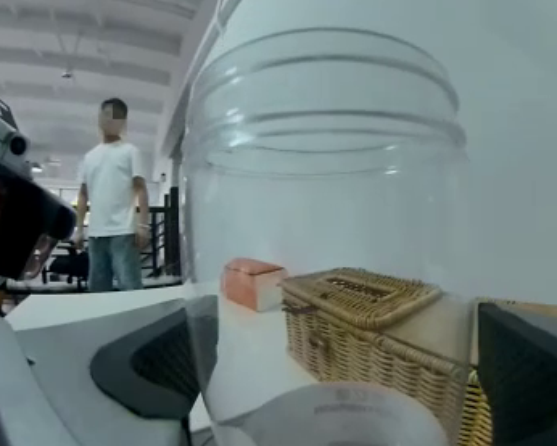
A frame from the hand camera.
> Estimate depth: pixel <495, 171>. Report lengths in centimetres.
about 19.2 cm
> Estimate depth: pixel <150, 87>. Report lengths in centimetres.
about 424.1 cm
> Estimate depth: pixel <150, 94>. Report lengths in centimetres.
about 436.9 cm
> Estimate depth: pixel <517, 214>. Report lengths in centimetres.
about 17.5 cm
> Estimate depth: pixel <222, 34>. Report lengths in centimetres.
about 126.2 cm
